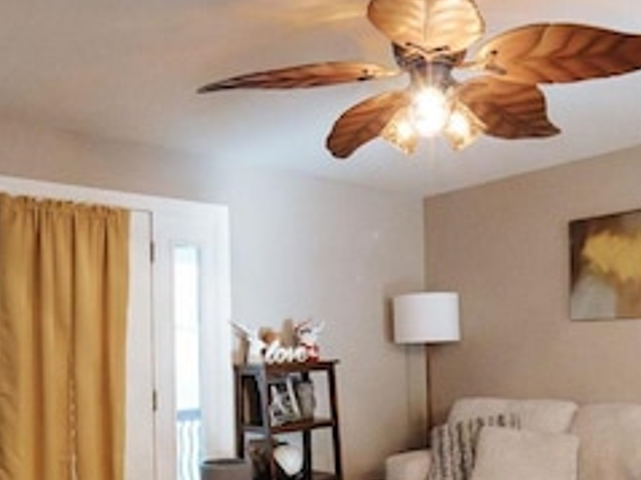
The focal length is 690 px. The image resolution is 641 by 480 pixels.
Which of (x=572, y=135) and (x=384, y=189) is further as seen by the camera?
(x=384, y=189)

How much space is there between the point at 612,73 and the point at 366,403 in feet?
10.5

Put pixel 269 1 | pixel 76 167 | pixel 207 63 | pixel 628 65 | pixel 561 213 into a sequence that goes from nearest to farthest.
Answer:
pixel 628 65 < pixel 269 1 < pixel 207 63 < pixel 76 167 < pixel 561 213

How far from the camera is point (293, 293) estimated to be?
4.40 meters

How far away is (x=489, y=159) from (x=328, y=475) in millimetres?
2148

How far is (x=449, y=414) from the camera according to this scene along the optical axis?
4555 millimetres

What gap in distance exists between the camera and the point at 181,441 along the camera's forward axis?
12.3ft

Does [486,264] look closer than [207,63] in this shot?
No

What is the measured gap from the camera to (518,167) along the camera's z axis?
4.44m

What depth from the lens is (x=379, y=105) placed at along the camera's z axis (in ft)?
7.79

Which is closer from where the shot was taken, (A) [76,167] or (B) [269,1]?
(B) [269,1]

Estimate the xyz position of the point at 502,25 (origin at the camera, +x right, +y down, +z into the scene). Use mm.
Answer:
(642, -727, 2505)

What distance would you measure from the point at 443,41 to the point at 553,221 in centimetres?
281

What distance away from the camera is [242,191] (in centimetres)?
423

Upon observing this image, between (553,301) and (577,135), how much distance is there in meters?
1.10

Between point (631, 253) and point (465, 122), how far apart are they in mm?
2203

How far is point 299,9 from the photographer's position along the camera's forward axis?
2.38 m

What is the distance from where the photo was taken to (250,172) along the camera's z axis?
4.30 metres

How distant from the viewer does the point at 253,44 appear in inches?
104

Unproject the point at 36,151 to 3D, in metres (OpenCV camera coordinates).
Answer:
(-1.40, -0.41, 3.51)

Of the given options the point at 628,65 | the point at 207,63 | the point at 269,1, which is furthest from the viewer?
the point at 207,63

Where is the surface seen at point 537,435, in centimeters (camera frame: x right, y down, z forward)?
(121, 110, 365)

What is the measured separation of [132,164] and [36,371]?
1212mm
